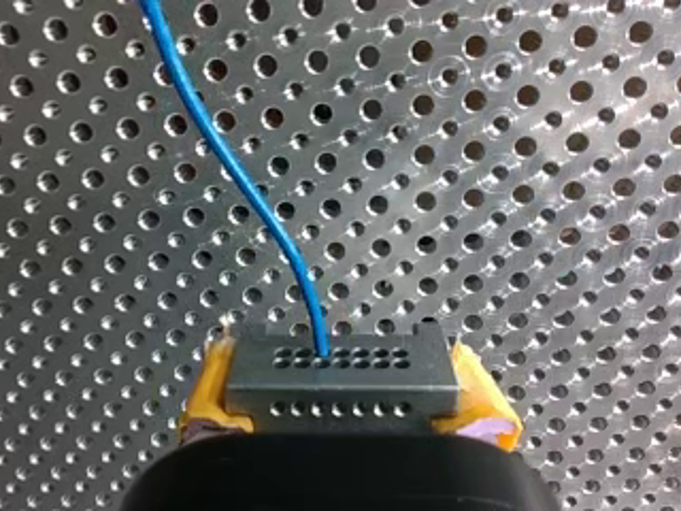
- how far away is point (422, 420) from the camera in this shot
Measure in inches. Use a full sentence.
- In camera coordinates, point (422, 420) has a depth of 4.5 inches.
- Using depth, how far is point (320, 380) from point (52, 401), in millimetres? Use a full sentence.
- A straight line from point (320, 380) to point (52, 401) would be 260 millimetres long.
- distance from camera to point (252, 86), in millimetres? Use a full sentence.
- The camera sees point (252, 86) at a depth of 256 millimetres.
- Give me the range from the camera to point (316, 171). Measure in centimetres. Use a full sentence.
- Along the camera's viewing axis, point (316, 171) is 26.9 centimetres out.
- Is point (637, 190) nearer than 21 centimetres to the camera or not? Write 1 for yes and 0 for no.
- 0
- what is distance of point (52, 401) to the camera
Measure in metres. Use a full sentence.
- Point (52, 401) sits 0.324 metres from the camera.
